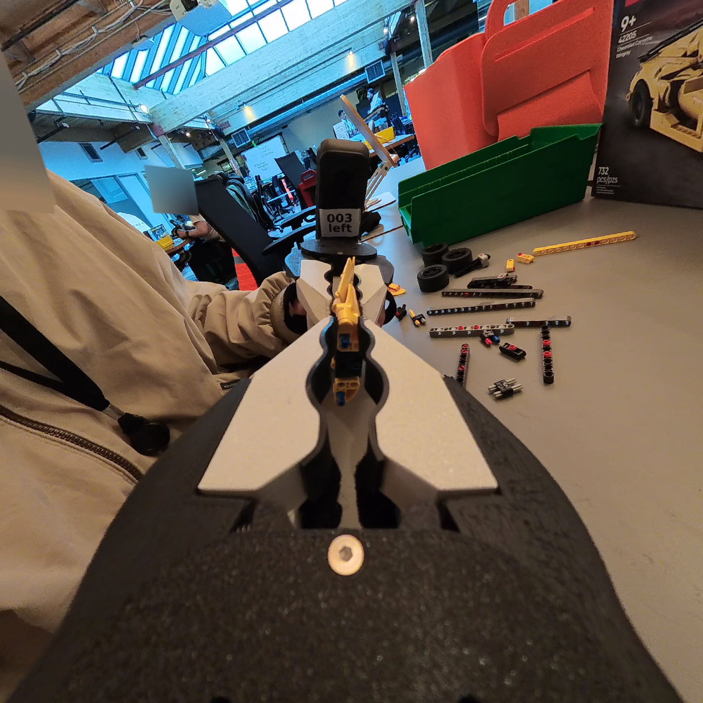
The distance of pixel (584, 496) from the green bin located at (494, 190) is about 46.4 cm.
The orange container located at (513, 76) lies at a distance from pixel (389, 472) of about 78.7 cm.
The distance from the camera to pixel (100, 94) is 471.0 cm.
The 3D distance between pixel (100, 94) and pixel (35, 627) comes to 731.2 cm.
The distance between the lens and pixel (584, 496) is 17.3 cm.
